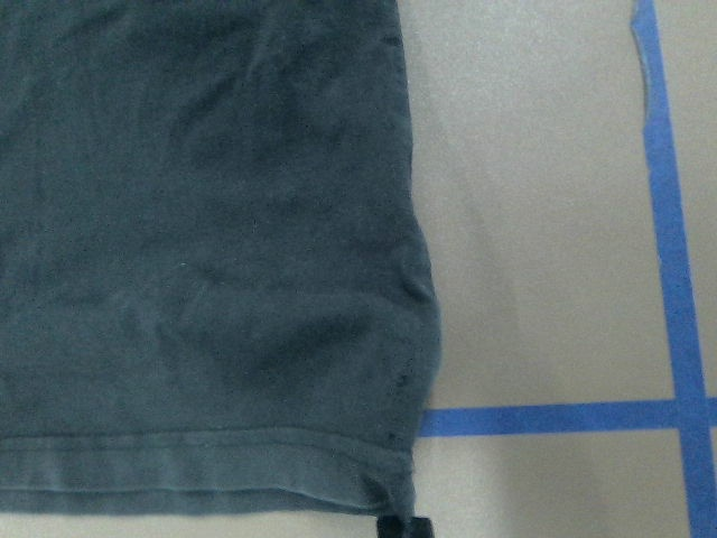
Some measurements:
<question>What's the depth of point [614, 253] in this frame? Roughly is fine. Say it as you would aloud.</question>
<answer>seven inches</answer>
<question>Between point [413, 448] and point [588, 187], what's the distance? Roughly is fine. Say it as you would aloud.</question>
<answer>five inches</answer>
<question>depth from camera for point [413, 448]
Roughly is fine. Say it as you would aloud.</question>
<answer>seven inches</answer>
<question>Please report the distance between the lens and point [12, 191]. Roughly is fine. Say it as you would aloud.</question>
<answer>nine inches</answer>
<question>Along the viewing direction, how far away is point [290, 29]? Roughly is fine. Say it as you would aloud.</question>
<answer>eight inches</answer>
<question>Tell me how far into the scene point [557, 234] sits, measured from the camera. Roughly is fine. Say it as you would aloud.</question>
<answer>seven inches</answer>
